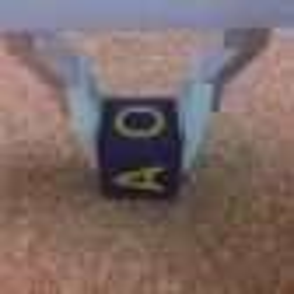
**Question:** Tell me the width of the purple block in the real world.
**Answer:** 1.3 inches.

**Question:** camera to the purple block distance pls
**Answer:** 6.1 inches.

